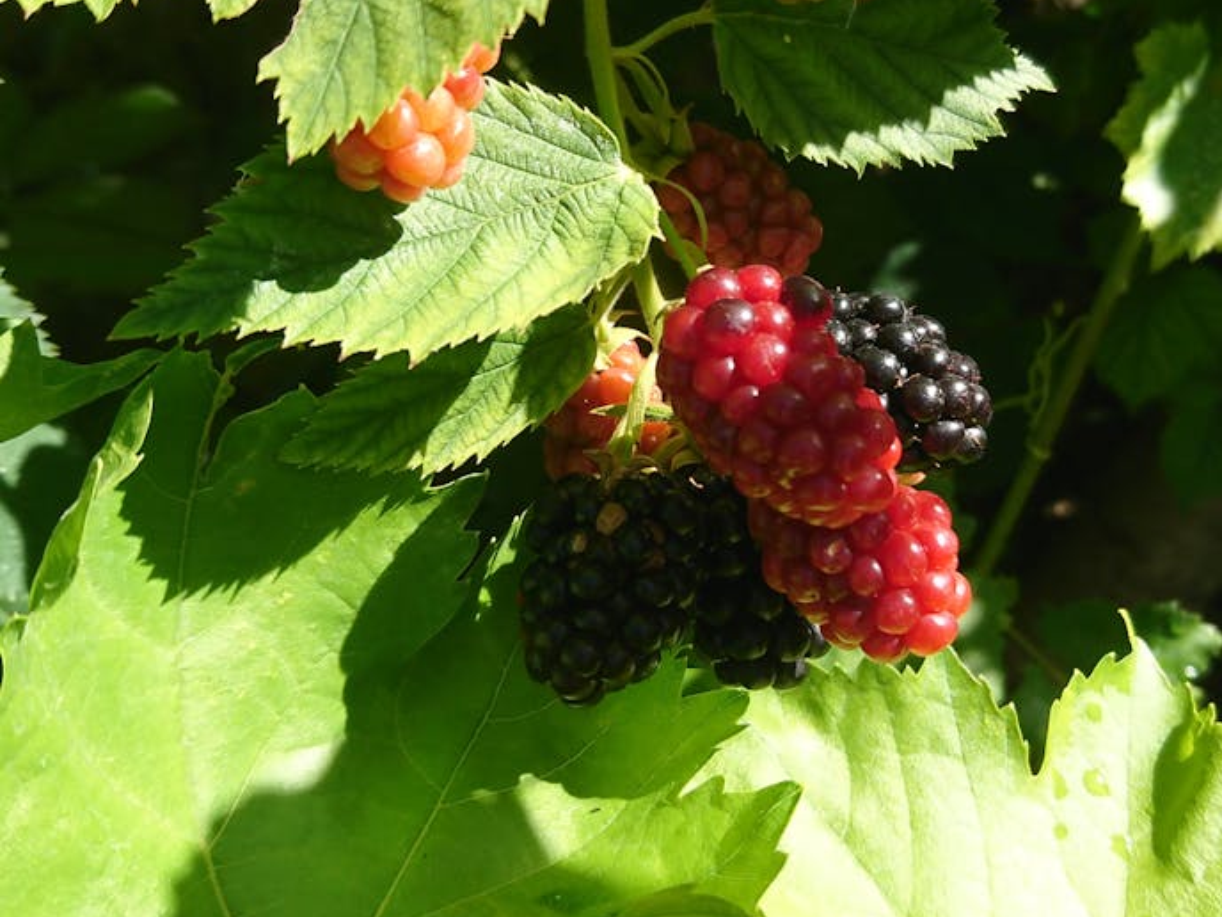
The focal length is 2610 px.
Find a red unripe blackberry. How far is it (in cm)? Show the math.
Location: (777, 397)
Edge pixels: (691, 281), (865, 512)
Size in pixels = sqrt((865 - 691)^2 + (512 - 281)^2) = 289 px
Actual size: about 2.8 cm
Distance from the camera = focal length * actual size / size in pixels = 2610 * 2.8 / 289 = 25.3 cm
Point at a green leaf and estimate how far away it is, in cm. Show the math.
Location: (420, 251)
Edge pixels: (118, 327), (649, 189)
Size in pixels = sqrt((649 - 118)^2 + (327 - 189)^2) = 549 px
Actual size: about 5.2 cm
Distance from the camera = focal length * actual size / size in pixels = 2610 * 5.2 / 549 = 24.7 cm
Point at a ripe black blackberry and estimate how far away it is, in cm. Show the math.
Location: (606, 580)
Edge pixels: (563, 702), (645, 473)
Size in pixels = sqrt((645 - 563)^2 + (702 - 473)^2) = 243 px
Actual size: about 2.4 cm
Distance from the camera = focal length * actual size / size in pixels = 2610 * 2.4 / 243 = 25.8 cm
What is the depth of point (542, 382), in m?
0.261
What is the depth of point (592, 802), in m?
0.277
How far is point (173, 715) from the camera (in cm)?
27.2
